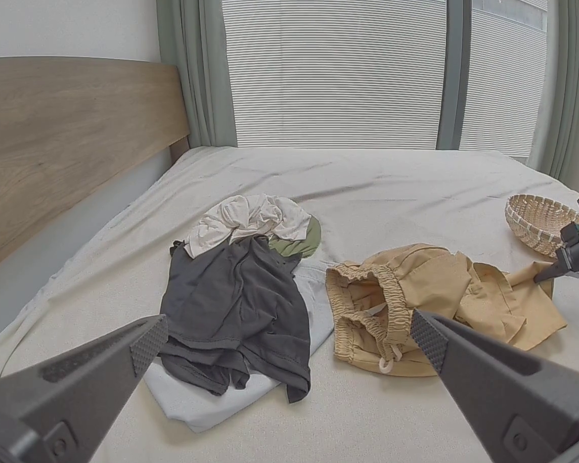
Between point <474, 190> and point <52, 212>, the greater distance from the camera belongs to point <474, 190>.
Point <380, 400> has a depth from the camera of 32.1 cm.
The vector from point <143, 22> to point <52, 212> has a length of 99.0 cm.
